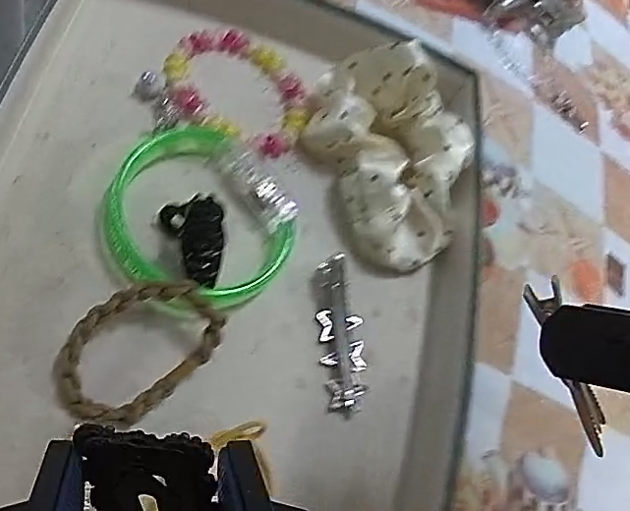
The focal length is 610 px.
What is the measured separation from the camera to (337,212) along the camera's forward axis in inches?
11.04

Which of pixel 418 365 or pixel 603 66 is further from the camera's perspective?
pixel 603 66

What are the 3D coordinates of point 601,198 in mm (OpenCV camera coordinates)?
(199, -40, 382)

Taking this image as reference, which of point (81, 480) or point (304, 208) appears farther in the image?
point (304, 208)

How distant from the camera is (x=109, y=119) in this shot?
25.4 centimetres

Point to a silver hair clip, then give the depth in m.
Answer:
(342, 350), 0.256 m

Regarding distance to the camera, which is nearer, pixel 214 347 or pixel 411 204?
pixel 214 347

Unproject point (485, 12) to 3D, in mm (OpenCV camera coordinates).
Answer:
(130, -172, 403)

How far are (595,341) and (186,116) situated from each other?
195 mm

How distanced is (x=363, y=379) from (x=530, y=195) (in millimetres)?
169

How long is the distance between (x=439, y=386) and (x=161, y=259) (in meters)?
0.130

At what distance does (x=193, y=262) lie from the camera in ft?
0.755

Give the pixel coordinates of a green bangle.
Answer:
(195, 219)

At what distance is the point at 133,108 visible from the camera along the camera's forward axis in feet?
0.855

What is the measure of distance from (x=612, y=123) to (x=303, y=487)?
0.363m

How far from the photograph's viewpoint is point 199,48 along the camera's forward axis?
0.929 feet

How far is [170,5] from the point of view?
291mm

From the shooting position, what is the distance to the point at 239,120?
0.913 ft

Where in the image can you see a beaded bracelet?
(229, 89)

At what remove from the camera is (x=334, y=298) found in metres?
0.263

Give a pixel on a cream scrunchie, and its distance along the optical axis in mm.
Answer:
(391, 153), 277 mm

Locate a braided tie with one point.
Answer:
(136, 355)
